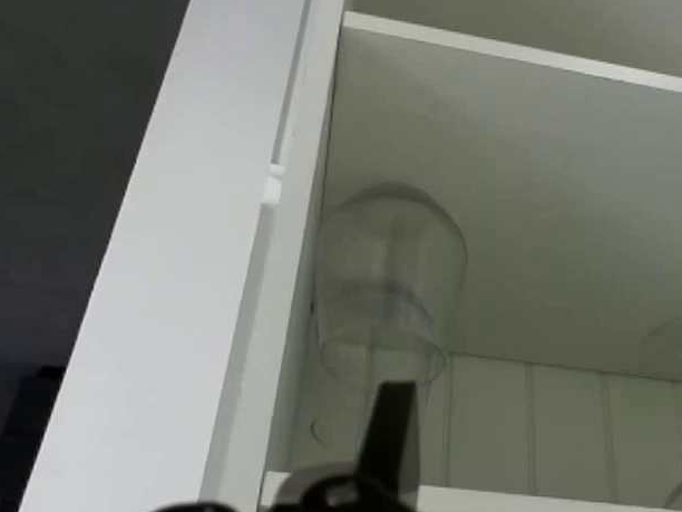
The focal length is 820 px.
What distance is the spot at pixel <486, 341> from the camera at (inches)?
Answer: The camera is separated from the spot at pixel <486, 341> by 24.4in.
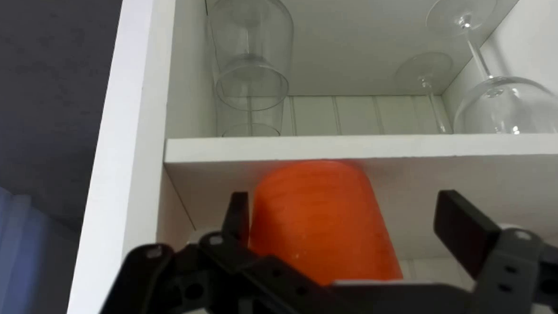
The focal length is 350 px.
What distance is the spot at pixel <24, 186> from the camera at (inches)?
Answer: The camera is separated from the spot at pixel <24, 186> by 138.7in.
